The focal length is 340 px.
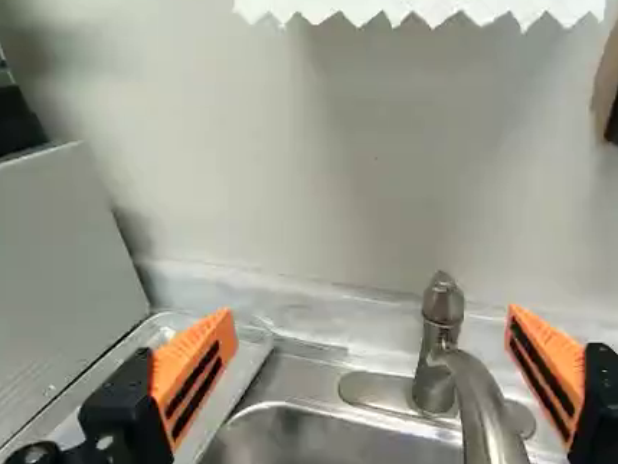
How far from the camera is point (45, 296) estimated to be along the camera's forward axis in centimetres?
48.3

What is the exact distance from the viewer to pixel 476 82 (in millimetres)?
342

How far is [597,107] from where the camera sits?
1.004ft

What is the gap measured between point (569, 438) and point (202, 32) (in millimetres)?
502

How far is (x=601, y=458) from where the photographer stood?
0.301 ft

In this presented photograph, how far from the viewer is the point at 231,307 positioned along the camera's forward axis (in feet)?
2.021

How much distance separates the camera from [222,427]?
459 millimetres

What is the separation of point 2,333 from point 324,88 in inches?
18.09

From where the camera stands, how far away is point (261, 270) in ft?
1.937

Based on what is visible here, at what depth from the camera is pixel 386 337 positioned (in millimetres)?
521

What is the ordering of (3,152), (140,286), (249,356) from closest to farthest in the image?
(3,152) → (249,356) → (140,286)

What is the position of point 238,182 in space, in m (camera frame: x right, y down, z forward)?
(-0.099, -0.070, 0.523)

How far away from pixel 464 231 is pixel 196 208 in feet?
1.333

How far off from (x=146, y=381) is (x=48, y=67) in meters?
0.592

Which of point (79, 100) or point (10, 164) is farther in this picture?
point (79, 100)

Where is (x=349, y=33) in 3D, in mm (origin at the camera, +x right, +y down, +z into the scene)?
(44, -212, 371)

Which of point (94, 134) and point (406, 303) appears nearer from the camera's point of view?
point (406, 303)

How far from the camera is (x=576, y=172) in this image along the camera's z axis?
0.340 metres

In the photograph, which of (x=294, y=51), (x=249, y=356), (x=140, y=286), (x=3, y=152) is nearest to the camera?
(x=294, y=51)

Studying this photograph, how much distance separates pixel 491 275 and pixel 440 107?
0.236 metres

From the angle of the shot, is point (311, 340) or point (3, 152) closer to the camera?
point (3, 152)

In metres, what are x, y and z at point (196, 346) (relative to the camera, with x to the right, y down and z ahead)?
(-0.046, 0.048, 0.154)

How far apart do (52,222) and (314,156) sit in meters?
0.331
